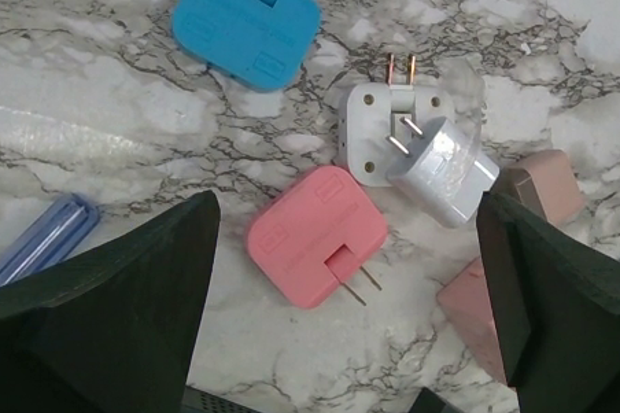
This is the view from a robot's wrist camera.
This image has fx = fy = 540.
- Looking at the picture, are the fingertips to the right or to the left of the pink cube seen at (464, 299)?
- Left
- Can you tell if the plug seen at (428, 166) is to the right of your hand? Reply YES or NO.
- YES
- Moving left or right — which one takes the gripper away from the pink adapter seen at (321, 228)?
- Right
